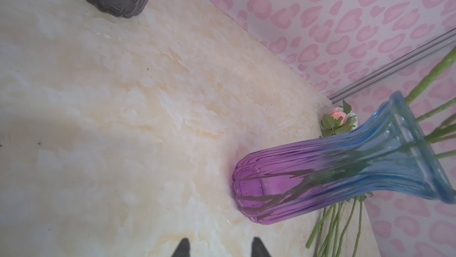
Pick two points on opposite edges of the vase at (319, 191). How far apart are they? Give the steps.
True span ≈ 20.8 cm
Endpoints: (252, 220), (429, 145)
Span in pixels = sqrt((429 - 252)^2 + (220 - 145)^2) = 192 px
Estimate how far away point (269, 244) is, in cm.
31.0
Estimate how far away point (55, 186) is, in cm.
17.1
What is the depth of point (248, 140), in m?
0.369
